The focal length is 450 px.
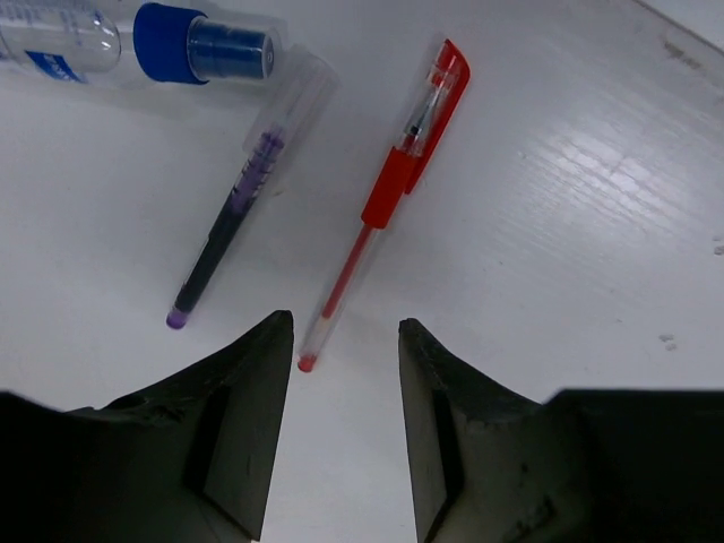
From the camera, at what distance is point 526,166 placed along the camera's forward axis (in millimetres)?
153

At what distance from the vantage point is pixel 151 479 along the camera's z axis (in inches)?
2.21

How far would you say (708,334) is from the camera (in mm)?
168

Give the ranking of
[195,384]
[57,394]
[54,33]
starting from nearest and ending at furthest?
[195,384] < [54,33] < [57,394]

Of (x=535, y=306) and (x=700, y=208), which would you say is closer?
(x=700, y=208)

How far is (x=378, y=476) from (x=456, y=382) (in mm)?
182

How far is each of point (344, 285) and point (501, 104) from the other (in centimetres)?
9.2

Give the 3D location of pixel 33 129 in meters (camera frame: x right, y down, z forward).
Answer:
(-0.138, -0.062, 0.185)

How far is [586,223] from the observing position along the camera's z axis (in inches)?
6.19

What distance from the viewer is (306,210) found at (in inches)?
6.98

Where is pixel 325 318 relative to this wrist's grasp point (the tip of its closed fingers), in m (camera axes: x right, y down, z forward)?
(-0.011, 0.003, 0.051)

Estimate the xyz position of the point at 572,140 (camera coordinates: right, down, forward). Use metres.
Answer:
(0.070, -0.044, 0.146)

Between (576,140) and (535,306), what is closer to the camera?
(576,140)

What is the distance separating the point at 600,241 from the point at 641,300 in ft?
0.10

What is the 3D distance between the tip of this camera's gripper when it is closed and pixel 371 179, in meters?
0.06

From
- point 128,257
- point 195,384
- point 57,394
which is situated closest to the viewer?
point 195,384

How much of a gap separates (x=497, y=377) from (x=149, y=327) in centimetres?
17.3

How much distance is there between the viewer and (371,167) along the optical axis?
0.16 metres

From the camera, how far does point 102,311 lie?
0.749ft

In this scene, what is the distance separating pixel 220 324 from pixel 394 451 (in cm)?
11.2

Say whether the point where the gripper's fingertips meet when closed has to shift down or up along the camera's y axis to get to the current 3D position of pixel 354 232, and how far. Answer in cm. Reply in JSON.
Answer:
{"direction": "up", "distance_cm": 3.4}

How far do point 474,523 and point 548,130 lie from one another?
12.6 cm

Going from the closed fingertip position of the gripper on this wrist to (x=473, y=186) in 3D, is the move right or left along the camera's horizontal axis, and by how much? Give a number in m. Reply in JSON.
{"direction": "right", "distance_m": 0.046}

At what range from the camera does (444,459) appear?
0.218 feet

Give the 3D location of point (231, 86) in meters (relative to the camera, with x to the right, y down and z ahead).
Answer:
(-0.047, -0.068, 0.160)

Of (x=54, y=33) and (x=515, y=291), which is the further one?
(x=515, y=291)

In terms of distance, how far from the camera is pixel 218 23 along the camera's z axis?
13.6cm
